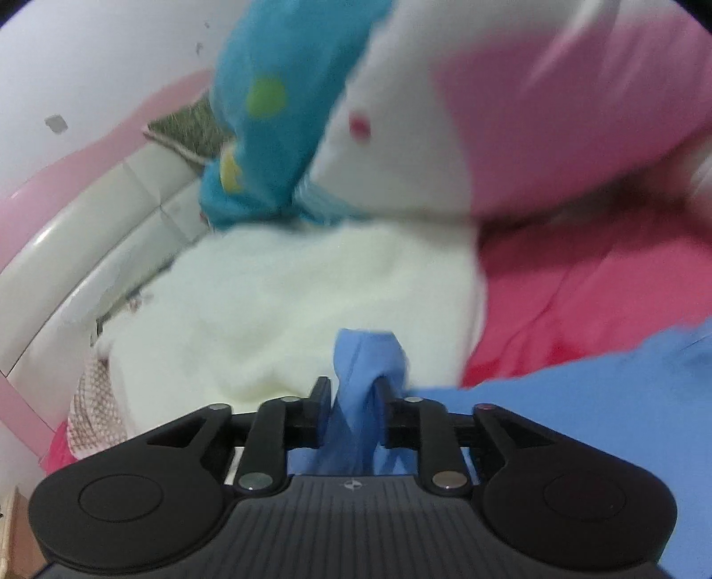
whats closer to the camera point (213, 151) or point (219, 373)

point (219, 373)

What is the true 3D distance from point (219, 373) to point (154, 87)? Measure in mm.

1061

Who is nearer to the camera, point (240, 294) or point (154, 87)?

point (240, 294)

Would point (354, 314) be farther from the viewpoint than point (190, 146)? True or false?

False

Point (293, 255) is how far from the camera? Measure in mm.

326

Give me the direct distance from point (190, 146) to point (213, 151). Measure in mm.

84

